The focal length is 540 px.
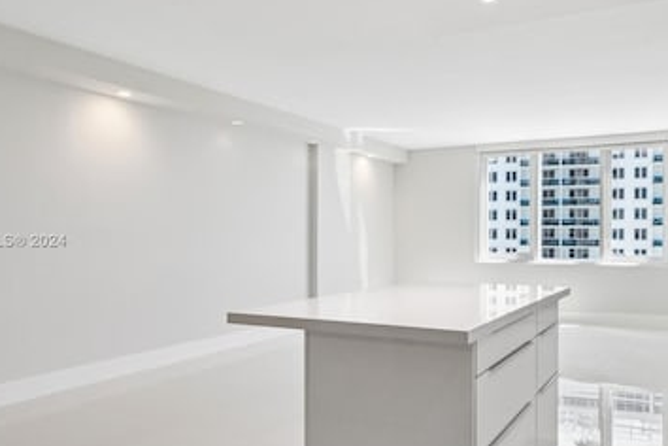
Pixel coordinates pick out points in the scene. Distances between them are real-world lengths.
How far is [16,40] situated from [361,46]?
2.26m

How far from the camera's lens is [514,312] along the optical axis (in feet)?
5.87

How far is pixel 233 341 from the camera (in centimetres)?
597

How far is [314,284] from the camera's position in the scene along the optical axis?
23.2ft

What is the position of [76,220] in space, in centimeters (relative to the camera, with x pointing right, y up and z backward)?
(-199, 1, -476)

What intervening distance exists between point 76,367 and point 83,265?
0.81 m

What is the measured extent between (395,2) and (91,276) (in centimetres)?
340

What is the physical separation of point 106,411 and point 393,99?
3700 mm

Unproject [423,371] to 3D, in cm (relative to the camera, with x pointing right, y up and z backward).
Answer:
(29, -46, -165)

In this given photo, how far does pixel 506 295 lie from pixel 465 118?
14.5ft

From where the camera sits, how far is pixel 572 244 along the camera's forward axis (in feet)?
24.6

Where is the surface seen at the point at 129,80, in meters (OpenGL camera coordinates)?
(-1.57, 1.13, -4.74)

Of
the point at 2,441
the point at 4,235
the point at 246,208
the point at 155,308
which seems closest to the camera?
the point at 2,441

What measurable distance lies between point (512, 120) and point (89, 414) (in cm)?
509

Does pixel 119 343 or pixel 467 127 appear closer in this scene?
pixel 119 343

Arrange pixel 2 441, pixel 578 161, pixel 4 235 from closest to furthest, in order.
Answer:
pixel 2 441 → pixel 4 235 → pixel 578 161

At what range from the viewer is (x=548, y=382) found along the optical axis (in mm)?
2344

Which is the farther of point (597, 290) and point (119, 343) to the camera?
point (597, 290)

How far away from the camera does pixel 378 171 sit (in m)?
8.65

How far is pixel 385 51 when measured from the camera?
163 inches

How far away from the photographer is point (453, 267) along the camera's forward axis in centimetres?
841

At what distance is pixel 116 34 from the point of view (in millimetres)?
4053

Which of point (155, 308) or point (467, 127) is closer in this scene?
point (155, 308)
